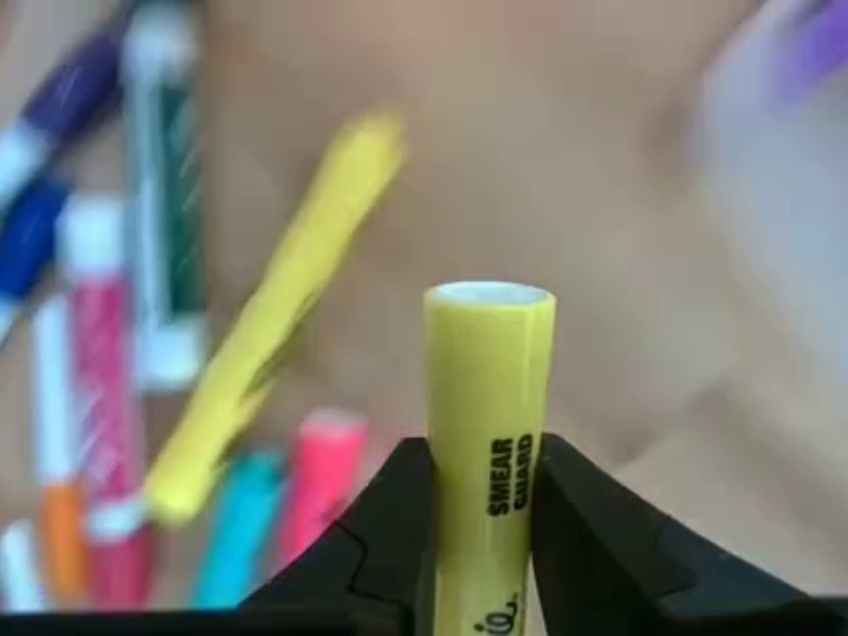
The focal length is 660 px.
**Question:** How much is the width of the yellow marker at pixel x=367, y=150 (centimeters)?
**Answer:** 1.5

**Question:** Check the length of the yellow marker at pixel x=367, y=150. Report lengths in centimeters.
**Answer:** 13.1

